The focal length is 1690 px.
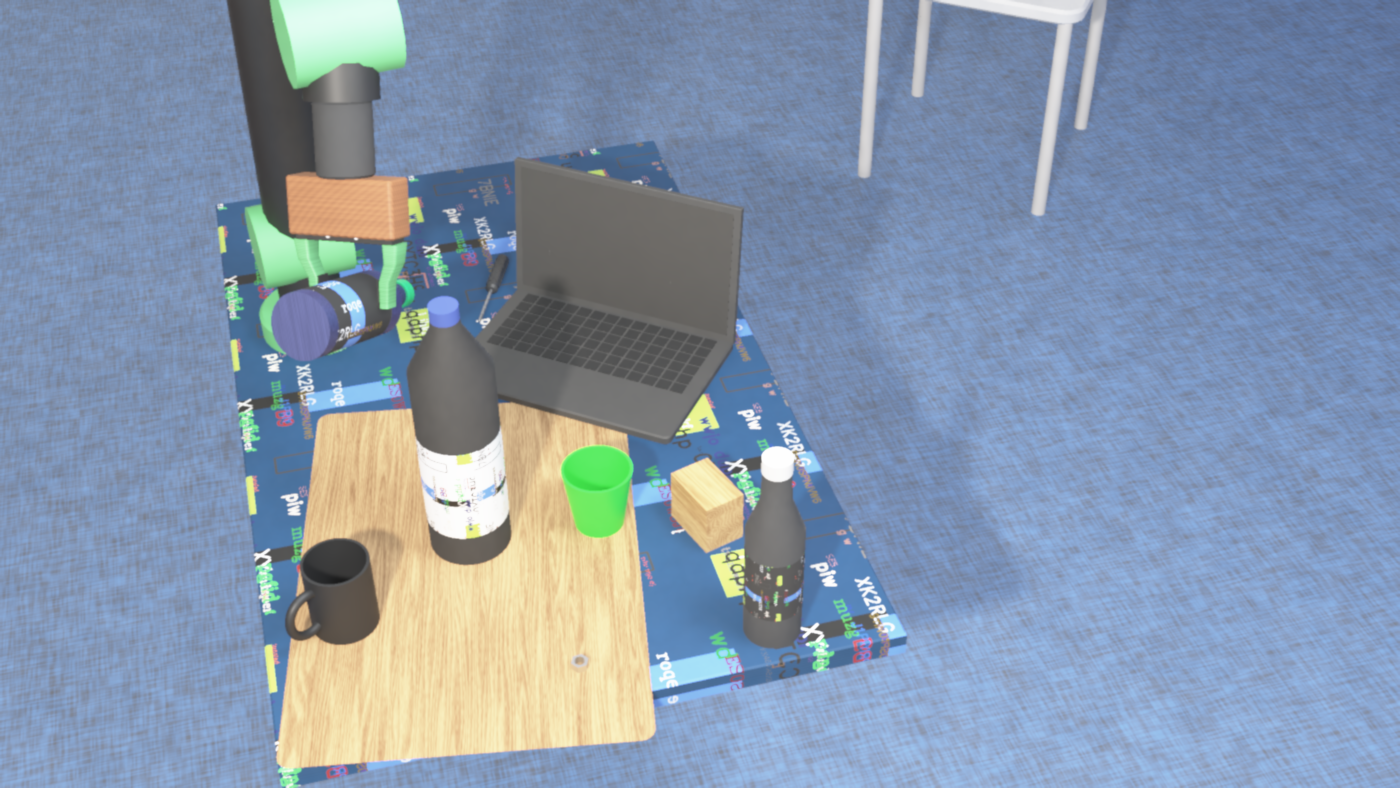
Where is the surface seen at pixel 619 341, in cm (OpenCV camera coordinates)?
(-10.0, -6.5, 208.9)

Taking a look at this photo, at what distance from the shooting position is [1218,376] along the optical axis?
3.073 m

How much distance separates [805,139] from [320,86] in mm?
2178

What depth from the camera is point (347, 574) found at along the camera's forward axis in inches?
68.63

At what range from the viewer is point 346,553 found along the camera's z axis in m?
1.724

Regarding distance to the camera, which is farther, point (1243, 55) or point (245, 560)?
point (1243, 55)

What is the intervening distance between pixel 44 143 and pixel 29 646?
61.09 inches

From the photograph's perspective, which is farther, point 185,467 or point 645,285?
point 185,467

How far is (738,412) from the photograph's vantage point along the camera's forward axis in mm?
2000

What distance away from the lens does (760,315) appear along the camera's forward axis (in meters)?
3.223

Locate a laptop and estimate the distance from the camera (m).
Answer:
(615,300), 2.124 m

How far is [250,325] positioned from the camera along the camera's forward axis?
2137mm

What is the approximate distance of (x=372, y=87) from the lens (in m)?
1.676

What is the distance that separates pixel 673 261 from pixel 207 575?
3.532 feet

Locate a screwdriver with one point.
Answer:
(495, 279)

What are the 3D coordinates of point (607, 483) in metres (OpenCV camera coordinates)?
(-0.102, 0.099, 1.856)

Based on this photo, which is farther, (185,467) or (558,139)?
(558,139)

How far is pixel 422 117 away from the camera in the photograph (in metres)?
3.812

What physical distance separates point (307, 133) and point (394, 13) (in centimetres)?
30.1
